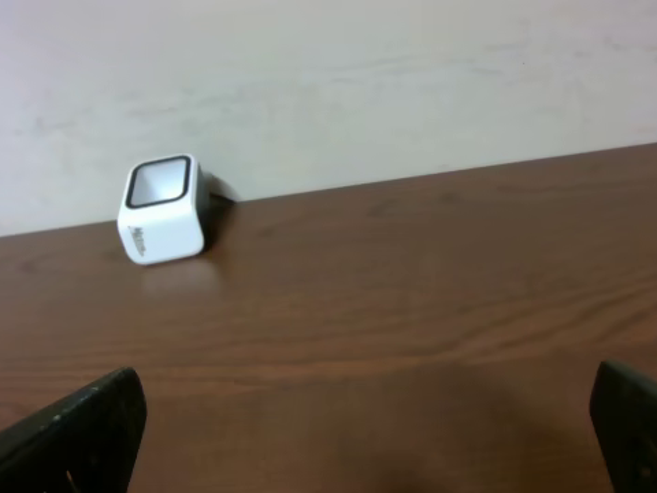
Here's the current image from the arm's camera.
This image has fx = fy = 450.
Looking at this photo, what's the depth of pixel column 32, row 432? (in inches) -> Approximately 2.8 inches
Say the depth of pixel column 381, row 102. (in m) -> Approximately 0.561 metres
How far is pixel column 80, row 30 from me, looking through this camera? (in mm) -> Approximately 537 millimetres
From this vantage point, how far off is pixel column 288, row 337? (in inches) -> Approximately 14.8 inches
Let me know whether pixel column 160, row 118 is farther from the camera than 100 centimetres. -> No
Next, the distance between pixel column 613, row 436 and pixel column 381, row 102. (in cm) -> Approximately 52.6 centimetres
